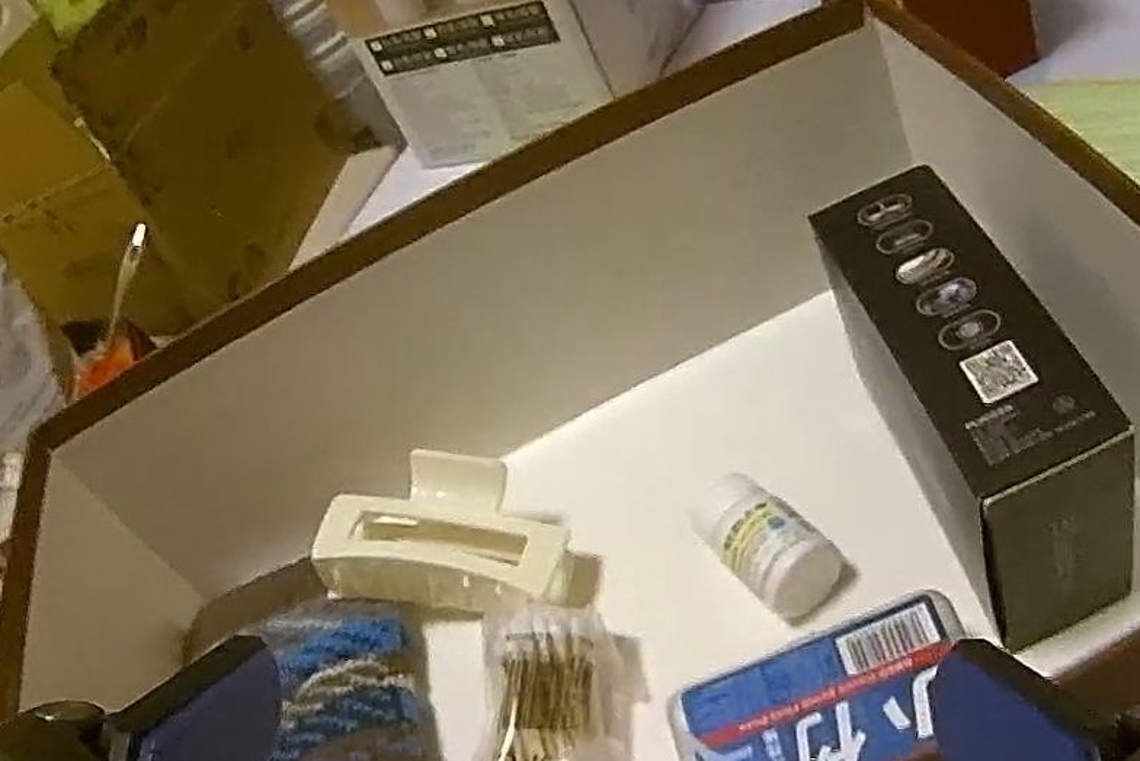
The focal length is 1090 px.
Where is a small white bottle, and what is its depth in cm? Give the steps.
Location: (759, 536)
Opposite edges: (706, 491), (827, 598)
Apparent size = √((827 - 706)² + (598 - 491)²) = 162 px
True size ≈ 5.1 cm
Distance = focal length · true size / apparent size = 1090 · 5.1 / 162 = 34.3 cm
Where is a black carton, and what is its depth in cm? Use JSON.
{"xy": [1018, 450], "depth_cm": 24.8}
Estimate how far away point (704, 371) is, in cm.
41.7
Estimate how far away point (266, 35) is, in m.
1.297
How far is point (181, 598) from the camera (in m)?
0.410
